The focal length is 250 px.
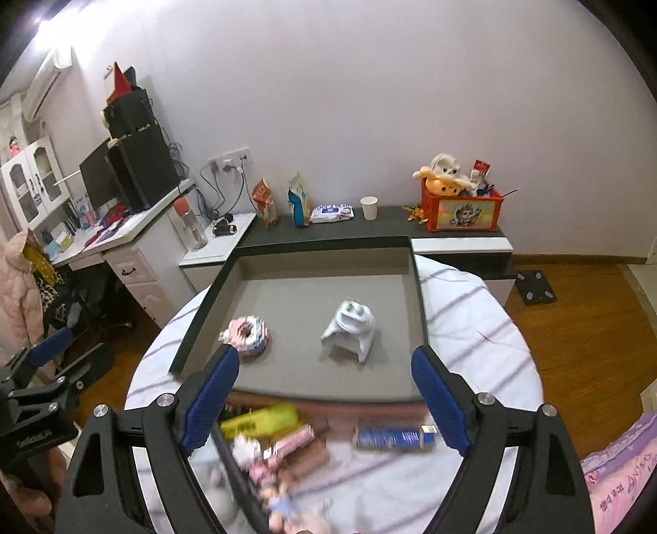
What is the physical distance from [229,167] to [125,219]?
59.4cm

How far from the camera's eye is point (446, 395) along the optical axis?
0.075m

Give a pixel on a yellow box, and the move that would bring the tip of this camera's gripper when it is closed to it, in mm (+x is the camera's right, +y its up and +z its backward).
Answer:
[258,418], offset (-67, -100, -91)

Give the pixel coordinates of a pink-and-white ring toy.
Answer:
[248, 336]

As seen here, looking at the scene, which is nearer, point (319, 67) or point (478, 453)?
point (478, 453)

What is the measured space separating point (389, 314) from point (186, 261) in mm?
1070

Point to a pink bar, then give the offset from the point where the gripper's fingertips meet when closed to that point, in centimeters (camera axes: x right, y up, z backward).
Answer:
(294, 442), offset (-2.8, -10.5, -6.1)

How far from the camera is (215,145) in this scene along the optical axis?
104.3 cm

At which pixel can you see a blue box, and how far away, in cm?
[393, 437], 19.9 cm

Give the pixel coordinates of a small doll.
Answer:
(279, 501)

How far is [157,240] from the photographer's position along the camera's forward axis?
0.936 m

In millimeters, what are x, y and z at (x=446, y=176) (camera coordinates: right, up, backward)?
(437, 374, -775)

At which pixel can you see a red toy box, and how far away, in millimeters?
(464,209), 866 millimeters

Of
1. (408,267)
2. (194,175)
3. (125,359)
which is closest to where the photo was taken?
(408,267)

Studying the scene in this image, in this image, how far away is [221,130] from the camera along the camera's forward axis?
98.7cm

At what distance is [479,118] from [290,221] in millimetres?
1041

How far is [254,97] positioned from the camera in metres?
0.874

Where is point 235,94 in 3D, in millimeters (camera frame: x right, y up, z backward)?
(-400, 842, -861)

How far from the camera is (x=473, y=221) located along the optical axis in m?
0.893

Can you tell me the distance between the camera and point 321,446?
18.8 centimetres

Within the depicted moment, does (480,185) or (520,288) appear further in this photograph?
(520,288)

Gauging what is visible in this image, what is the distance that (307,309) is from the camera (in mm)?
351

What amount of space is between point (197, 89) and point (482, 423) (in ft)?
4.545
